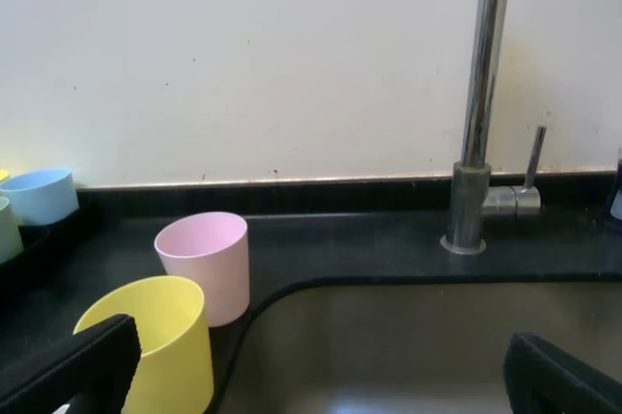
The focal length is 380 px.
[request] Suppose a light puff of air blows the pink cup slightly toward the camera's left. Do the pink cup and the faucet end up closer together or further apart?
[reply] further apart
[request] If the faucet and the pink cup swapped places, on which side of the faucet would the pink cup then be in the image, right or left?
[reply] right
